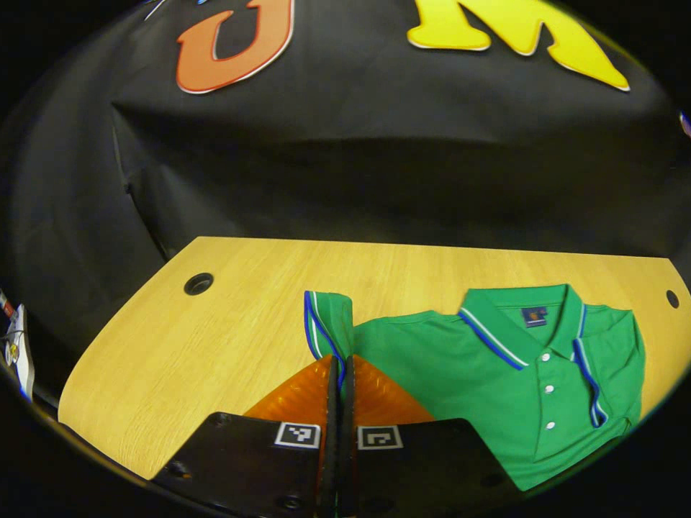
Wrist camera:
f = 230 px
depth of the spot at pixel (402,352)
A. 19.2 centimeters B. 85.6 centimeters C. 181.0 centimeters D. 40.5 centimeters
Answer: A
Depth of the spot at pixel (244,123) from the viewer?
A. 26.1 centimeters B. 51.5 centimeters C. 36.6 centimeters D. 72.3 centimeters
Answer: A
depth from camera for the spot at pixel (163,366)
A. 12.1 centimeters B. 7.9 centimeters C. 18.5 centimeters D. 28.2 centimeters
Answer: C
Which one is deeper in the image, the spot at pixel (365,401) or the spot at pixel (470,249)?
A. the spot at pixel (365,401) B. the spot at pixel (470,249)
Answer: B
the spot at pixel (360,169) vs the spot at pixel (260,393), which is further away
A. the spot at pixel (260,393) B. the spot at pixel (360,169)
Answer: B
